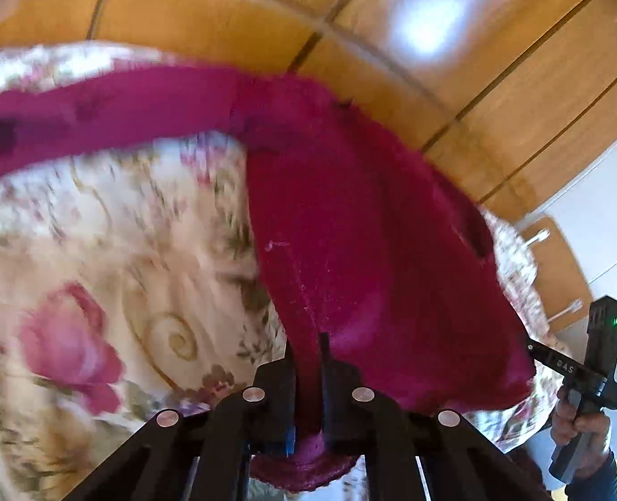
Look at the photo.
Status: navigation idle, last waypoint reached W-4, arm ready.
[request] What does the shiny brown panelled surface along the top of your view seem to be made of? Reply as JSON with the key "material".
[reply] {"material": "wood"}
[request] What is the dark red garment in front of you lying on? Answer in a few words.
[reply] A floral bedspread with pink roses
[request] How far into the scene is pixel 194,307, counting from the camera?
[reply] approximately 15.1 cm
[request] What's the z-distance of pixel 106,292 from the camera?
[reply] approximately 12.3 cm
[request] Pixel 302,481 — depth?
[reply] approximately 8.3 cm
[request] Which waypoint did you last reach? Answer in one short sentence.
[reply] The last waypoint I reached was W-4.
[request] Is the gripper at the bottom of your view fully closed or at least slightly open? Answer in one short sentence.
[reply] It is slightly open, with cloth between its two black fingers.
[request] Give me the depth of the rose-printed floral bedspread at pixel 83,288.
[reply] approximately 11.5 cm
